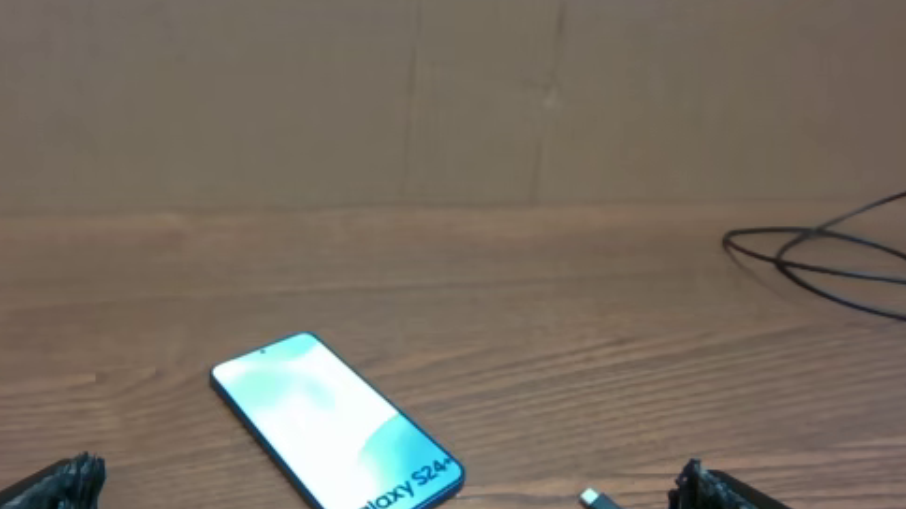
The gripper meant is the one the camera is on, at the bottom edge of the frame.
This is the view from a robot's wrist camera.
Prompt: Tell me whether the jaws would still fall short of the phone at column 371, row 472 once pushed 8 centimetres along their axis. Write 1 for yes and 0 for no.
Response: 1

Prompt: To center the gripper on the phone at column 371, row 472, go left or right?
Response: Left

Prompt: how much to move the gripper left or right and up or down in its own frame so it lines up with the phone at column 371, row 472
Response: Left 1.2 centimetres, down 15.1 centimetres

